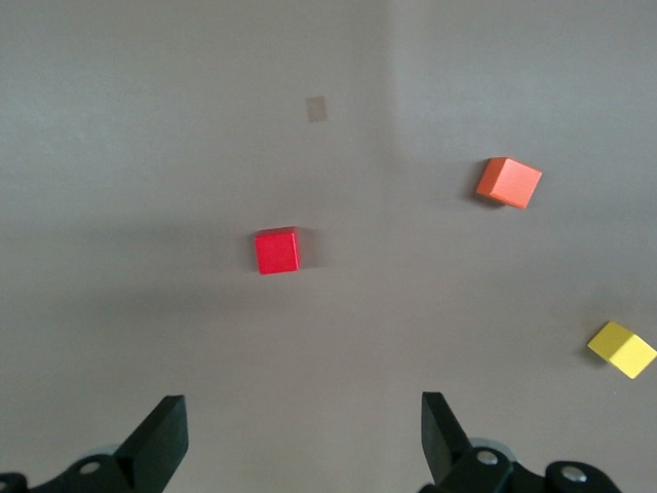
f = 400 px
Does 10 cm of forward motion undershoot the orange cube near <509, 182>, in terms of where the gripper's fingertips end up?
=> yes
quick check: the orange cube near <509, 182> to the left of gripper?
=> no
For a robot that picked up the red block near <277, 245>, which way would it carry it to reach the orange cube near <509, 182>, left or right in the frame?
=> right
do the fingertips overshoot the red block near <277, 245> when the gripper goes 16 cm forward?
=> no
